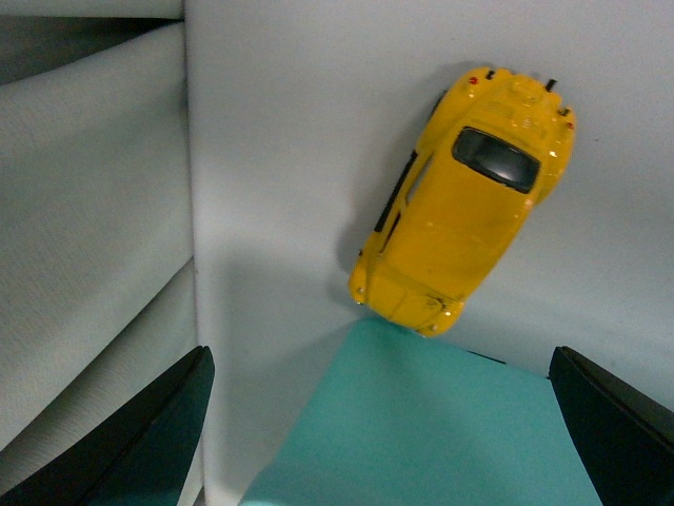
farther from viewpoint the spot at pixel (178, 397) vs the spot at pixel (235, 335)	the spot at pixel (235, 335)
closest to lens, the spot at pixel (324, 33) or the spot at pixel (205, 112)	the spot at pixel (324, 33)
the spot at pixel (357, 217) depth estimate	18.3 cm
the spot at pixel (198, 89) distance from viewpoint	17.4 cm
depth to the spot at pixel (313, 325)	22.1 cm
distance between the spot at pixel (235, 335) and the spot at pixel (198, 89)	13.4 cm
